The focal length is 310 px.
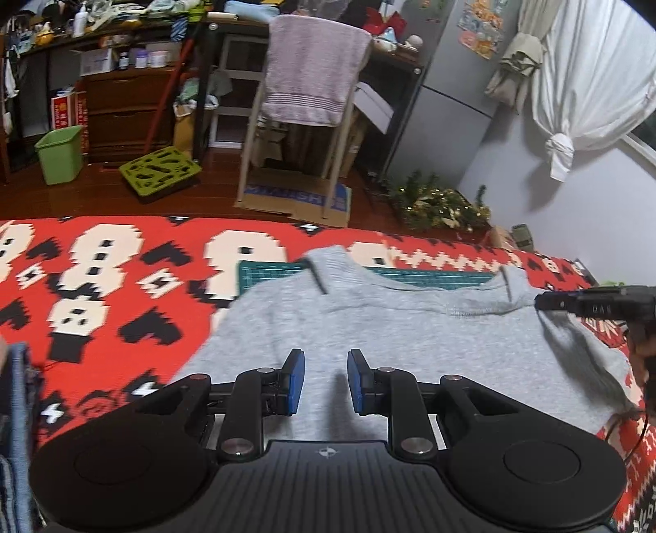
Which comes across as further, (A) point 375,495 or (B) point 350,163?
(B) point 350,163

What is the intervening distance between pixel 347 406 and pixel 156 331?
127 mm

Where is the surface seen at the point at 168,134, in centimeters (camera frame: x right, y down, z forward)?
(-74.1, -70.0, 115.3)

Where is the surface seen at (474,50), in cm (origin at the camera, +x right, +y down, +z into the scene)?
(68.2, -108.8, 97.5)

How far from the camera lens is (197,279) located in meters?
0.213

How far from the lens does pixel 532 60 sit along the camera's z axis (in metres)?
0.830

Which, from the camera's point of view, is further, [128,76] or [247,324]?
[128,76]

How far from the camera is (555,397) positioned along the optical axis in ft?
0.654

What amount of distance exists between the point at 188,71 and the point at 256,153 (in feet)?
1.786

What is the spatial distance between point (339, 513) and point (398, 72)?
1.549 m

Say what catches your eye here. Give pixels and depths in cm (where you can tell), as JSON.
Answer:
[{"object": "pink towel", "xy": [315, 69], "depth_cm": 74.3}, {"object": "green cutting mat", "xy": [266, 272], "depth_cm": 23.6}, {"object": "red patterned blanket", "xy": [103, 287], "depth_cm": 17.9}, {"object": "grey garment", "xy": [389, 336], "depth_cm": 20.8}, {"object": "green crate", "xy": [159, 168], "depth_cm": 106.3}, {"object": "green bin", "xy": [60, 153]}]

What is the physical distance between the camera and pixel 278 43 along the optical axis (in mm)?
681

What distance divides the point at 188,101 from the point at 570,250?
1.808 metres

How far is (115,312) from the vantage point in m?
0.171

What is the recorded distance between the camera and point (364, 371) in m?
0.113

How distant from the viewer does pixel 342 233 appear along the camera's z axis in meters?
0.306

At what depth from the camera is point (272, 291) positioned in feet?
0.694

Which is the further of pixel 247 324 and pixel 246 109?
pixel 246 109
